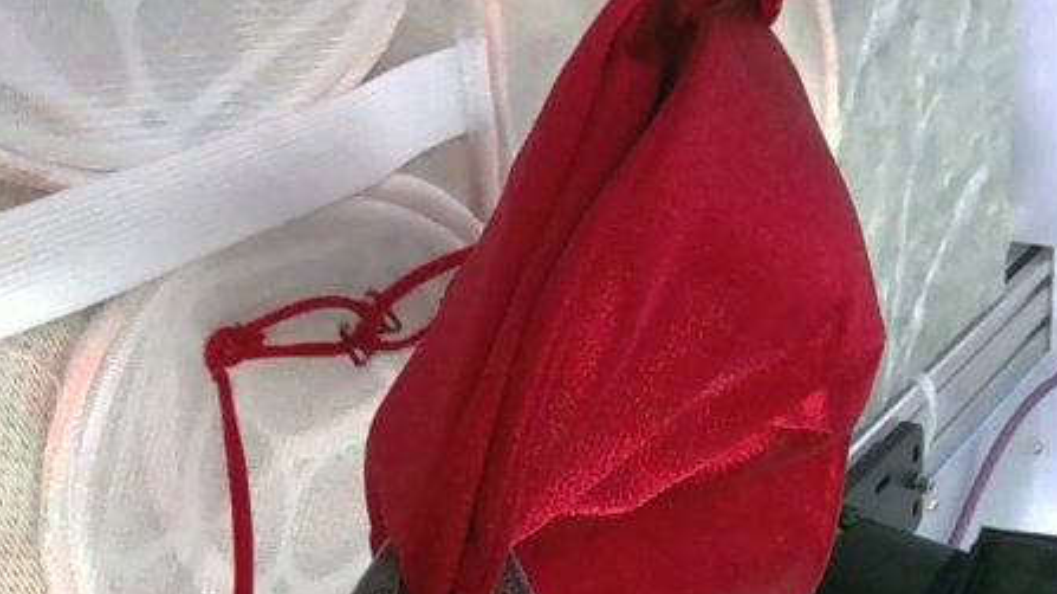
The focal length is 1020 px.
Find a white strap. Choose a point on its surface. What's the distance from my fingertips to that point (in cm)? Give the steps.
Where the fingertips would meet: pixel (459, 560), depth ≈ 14.9 cm
White strap: pixel (41, 261), depth ≈ 21.9 cm
Ahead = object depth − fingertip depth = 21.9 − 14.9 = 7.0 cm
Right of the fingertips ≈ -9.3 cm
Down from the fingertips ≈ -5.6 cm
Distance = √(ahead² + right² + down²) = √(7.0² + (-9.3)² + (-5.6)²) = 12.9 cm
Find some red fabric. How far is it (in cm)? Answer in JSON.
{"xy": [611, 431], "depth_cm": 13.4}
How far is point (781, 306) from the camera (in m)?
0.158
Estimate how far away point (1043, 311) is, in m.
0.650
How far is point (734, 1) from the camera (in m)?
0.152
